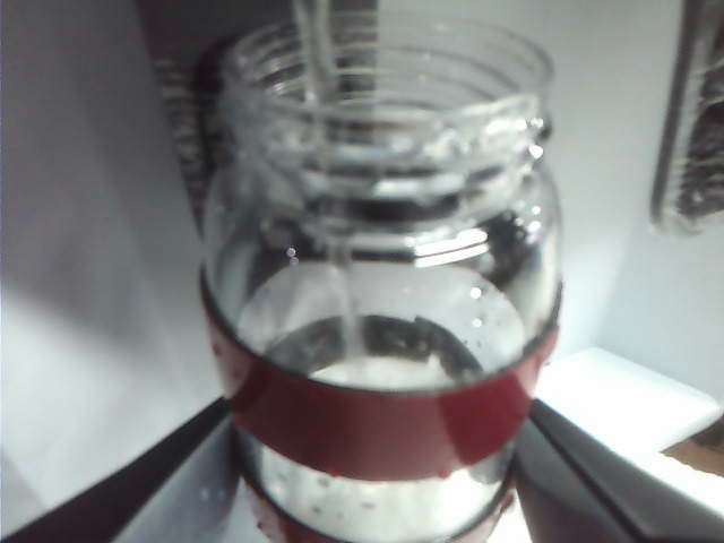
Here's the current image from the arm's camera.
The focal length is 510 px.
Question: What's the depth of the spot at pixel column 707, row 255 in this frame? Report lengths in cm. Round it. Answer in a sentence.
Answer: From the lens, the spot at pixel column 707, row 255 is about 21 centimetres away.

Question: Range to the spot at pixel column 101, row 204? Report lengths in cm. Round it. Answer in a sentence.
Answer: From the viewpoint of this photo, the spot at pixel column 101, row 204 is 10 centimetres away.

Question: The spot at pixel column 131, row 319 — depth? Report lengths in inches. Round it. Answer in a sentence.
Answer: The distance between the lens and the spot at pixel column 131, row 319 is 5 inches.

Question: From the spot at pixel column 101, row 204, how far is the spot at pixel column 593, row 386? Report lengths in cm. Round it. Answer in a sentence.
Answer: A string stretched from the spot at pixel column 101, row 204 to the spot at pixel column 593, row 386 would measure 24 centimetres.

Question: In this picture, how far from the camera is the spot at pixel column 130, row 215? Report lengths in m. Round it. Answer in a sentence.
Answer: The distance between the lens and the spot at pixel column 130, row 215 is 0.11 metres.

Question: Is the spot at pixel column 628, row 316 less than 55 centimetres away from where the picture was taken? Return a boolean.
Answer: true

